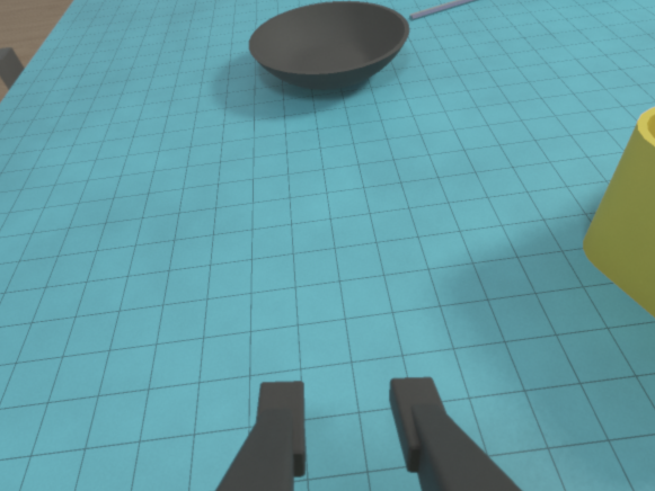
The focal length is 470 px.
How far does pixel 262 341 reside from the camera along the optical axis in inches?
7.06

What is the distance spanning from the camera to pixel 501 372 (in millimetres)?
163

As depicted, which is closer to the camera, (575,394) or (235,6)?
(575,394)

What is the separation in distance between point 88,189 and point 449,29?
0.870 feet

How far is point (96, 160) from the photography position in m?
0.270

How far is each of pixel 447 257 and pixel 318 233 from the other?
0.058 meters

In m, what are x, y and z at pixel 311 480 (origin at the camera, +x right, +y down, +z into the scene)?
(-0.005, 0.072, 0.145)

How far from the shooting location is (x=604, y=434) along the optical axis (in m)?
0.146

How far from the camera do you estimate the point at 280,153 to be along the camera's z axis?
25.7cm

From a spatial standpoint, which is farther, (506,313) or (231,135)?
(231,135)

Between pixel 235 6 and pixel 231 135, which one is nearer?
pixel 231 135

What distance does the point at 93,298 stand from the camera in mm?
201

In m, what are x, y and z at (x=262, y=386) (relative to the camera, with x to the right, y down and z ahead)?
(-0.015, 0.033, 0.111)

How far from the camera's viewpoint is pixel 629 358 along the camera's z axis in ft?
0.530

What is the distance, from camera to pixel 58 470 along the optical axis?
15.4 centimetres

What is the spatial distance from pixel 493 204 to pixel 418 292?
0.062 m

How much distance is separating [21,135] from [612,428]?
344 millimetres
